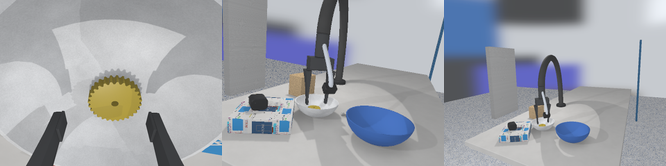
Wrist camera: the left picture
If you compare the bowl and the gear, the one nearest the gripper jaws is the gear.
